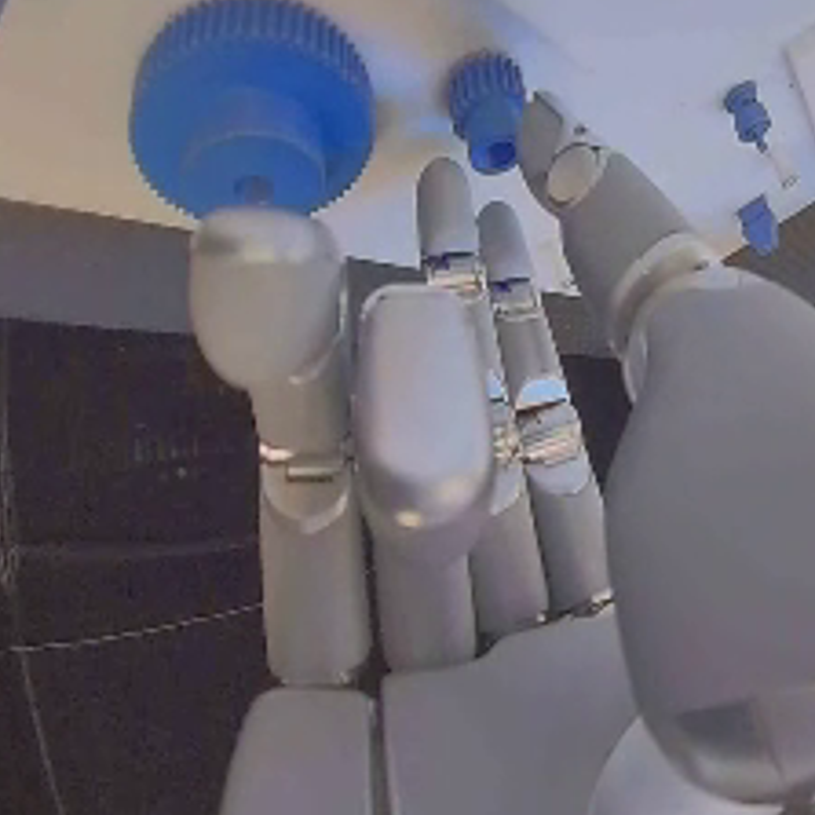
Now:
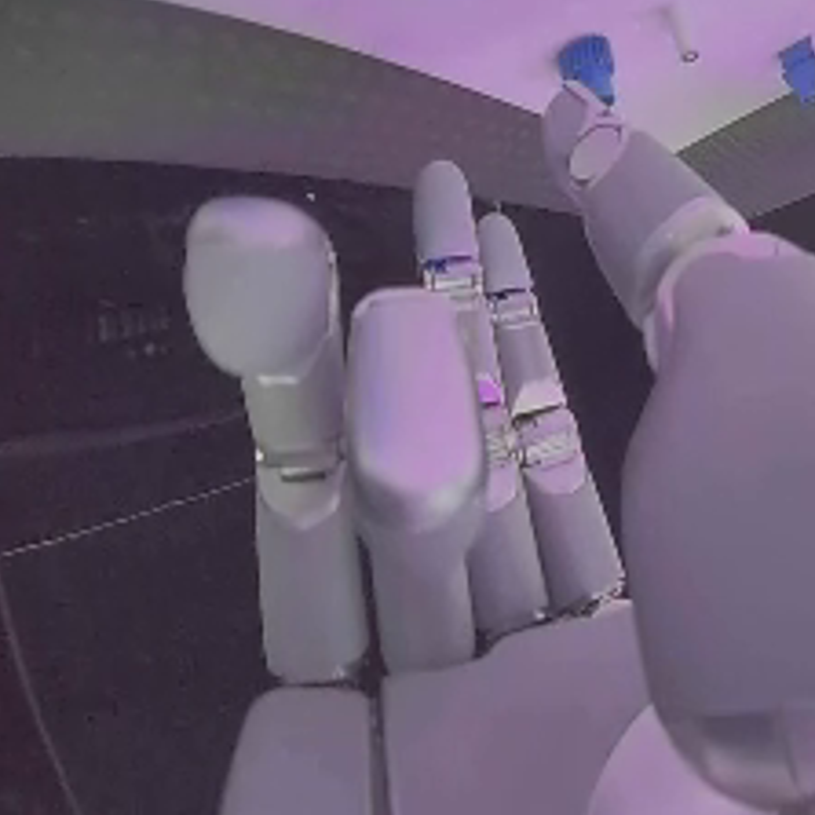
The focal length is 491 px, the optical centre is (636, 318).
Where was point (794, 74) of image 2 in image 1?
[751, 229]
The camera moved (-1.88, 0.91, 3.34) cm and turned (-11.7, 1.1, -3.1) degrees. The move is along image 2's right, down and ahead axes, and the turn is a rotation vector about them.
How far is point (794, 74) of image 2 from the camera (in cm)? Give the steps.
In image 1: (751, 229)
Lens distortion: too large to triangulate
Depth ≈ 23.8 cm
